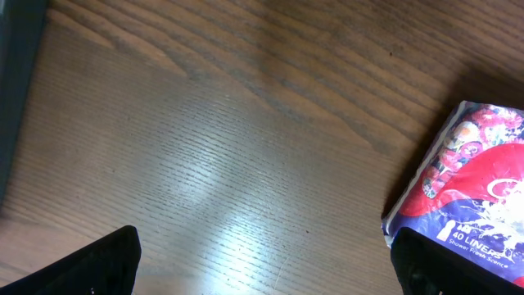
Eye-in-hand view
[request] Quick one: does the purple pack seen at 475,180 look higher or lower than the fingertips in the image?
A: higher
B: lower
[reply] A
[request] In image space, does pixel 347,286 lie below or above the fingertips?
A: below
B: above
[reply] A
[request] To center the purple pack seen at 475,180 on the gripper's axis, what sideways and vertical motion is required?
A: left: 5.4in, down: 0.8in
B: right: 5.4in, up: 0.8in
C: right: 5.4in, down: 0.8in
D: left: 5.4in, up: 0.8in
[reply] C
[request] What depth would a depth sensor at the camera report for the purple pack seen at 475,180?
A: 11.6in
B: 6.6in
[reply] B
